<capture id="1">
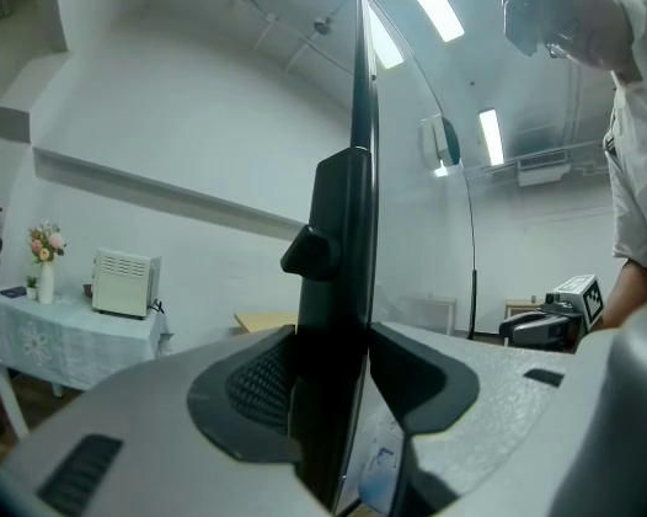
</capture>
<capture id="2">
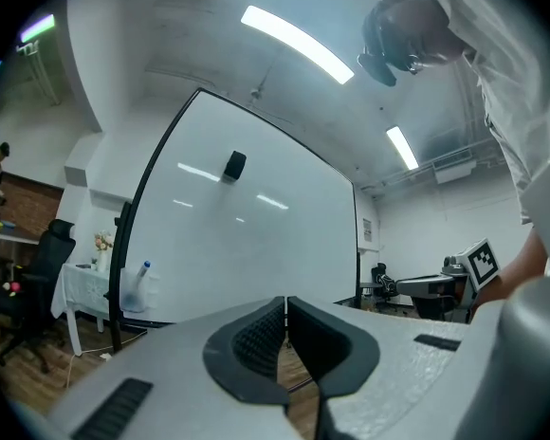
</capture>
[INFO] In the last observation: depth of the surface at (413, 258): 2.57 m
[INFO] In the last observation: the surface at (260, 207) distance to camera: 0.55 m
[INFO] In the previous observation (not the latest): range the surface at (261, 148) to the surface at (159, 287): 1.31 m
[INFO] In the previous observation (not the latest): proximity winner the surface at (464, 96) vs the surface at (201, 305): the surface at (201, 305)
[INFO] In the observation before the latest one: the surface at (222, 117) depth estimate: 1.13 m
